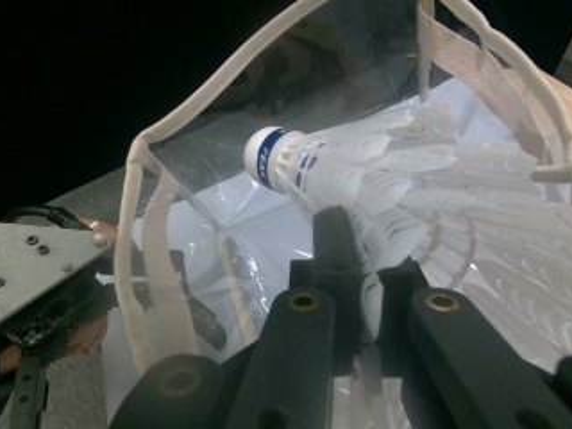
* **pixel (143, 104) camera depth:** 1251 millimeters
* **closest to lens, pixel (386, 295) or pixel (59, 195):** pixel (386, 295)
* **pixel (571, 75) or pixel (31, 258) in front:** pixel (31, 258)
